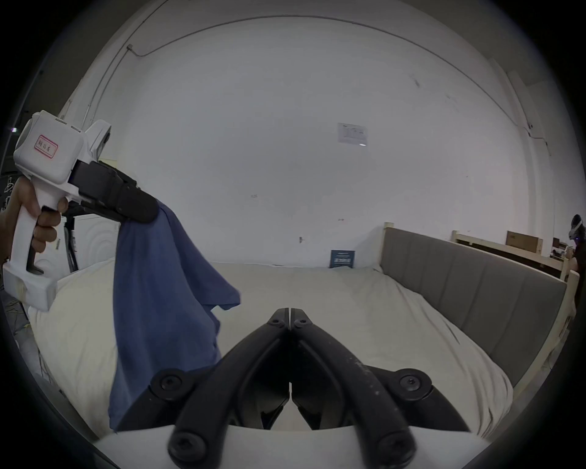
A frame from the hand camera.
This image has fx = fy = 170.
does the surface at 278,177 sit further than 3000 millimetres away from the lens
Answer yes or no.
no
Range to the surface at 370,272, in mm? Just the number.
1041
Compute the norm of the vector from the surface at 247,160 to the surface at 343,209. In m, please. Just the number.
0.750
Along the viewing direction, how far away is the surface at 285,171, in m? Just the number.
1.124
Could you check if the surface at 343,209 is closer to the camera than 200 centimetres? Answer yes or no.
yes
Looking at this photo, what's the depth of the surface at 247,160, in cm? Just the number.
111.4
